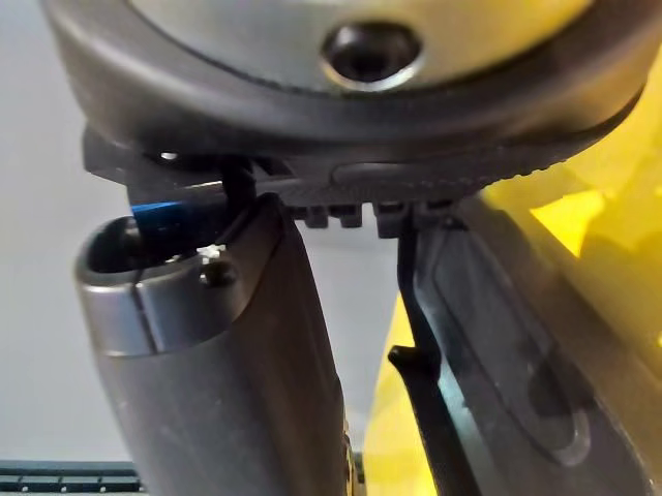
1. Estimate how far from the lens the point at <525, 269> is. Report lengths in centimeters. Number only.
7.6
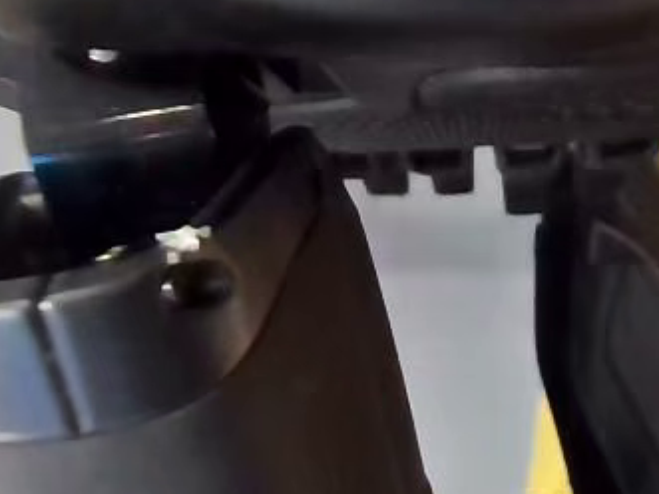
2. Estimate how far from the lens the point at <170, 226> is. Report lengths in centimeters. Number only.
6.9
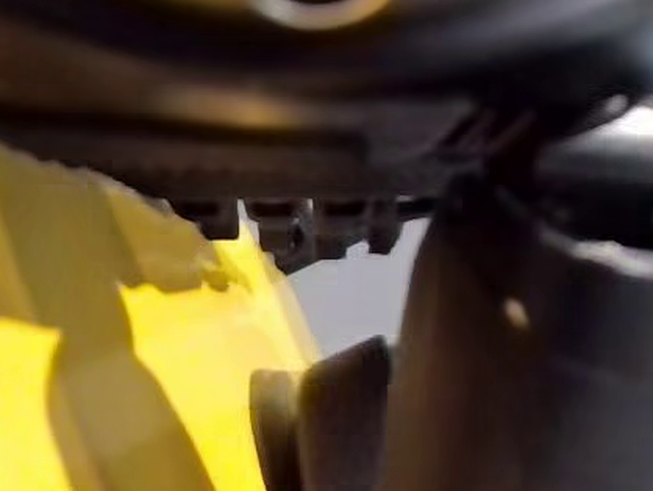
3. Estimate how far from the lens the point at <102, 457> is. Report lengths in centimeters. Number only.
6.9
